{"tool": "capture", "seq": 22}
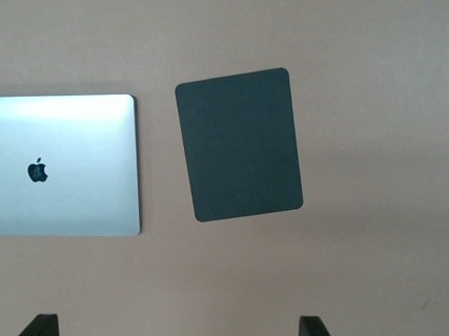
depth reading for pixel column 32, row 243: 0.619 metres.
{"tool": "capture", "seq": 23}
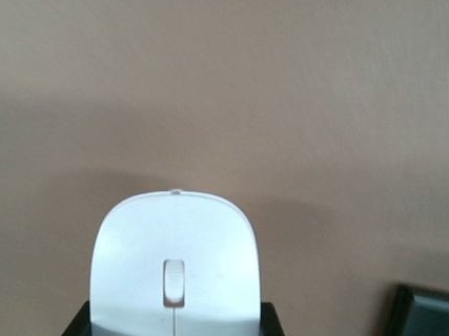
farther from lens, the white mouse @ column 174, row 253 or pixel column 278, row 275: Pixel column 278, row 275.
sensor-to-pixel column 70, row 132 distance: 0.187 metres.
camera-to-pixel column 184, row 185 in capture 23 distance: 0.189 metres.
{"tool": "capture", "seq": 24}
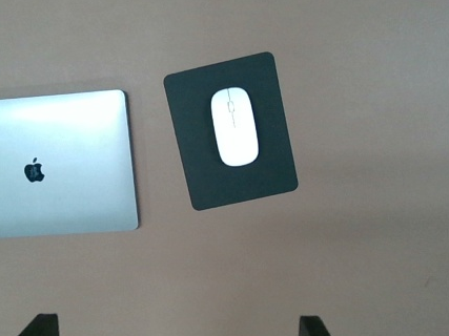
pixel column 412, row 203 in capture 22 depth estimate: 0.618 metres.
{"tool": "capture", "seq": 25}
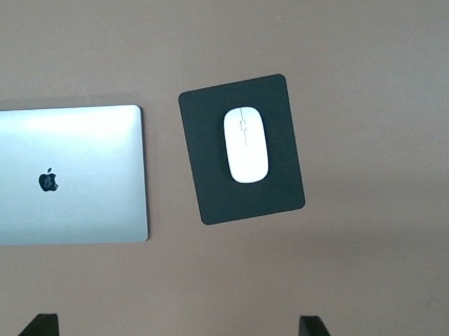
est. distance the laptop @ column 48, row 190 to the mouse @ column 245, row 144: 0.311 metres.
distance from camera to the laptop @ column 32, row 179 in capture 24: 0.603 metres.
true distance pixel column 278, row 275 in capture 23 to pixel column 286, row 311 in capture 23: 0.019 metres.
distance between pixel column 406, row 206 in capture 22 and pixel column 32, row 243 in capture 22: 0.576 metres.
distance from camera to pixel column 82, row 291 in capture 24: 0.635 metres.
